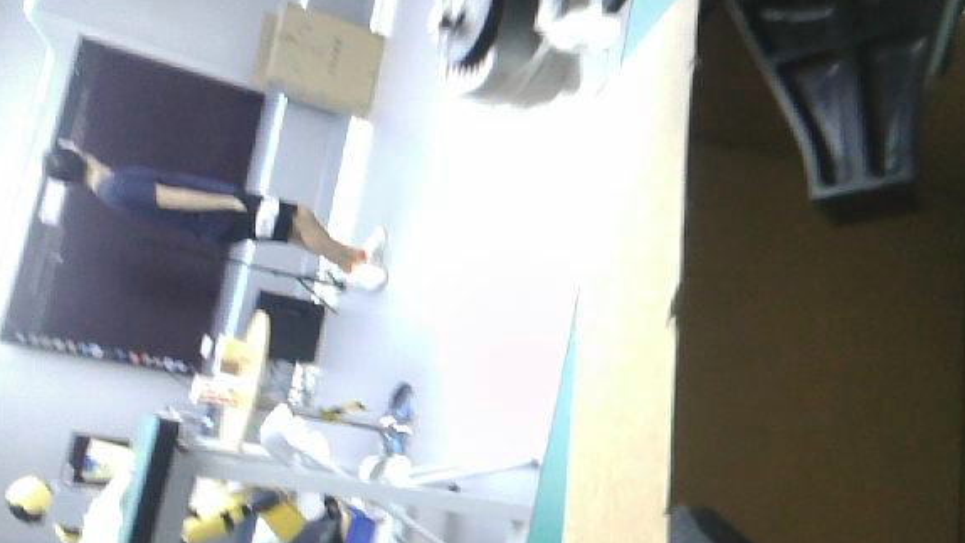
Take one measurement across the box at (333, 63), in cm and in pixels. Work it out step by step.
Real span ≈ 82.4 cm
Endpoints: (261, 43), (378, 76)
Span in the image = sqrt((378 - 261)^2 + (76 - 43)^2) = 122 px
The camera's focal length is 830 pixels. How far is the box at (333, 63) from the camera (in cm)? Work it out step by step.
Distance = focal length * real span / span in the image = 830 * 82.4 / 122 = 560.6 cm
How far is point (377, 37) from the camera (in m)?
6.074
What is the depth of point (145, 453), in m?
1.868
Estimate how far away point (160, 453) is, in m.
1.848
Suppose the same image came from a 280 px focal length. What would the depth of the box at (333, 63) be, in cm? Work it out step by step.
Distance = focal length * real span / span in the image = 280 * 82.4 / 122 = 189.1 cm
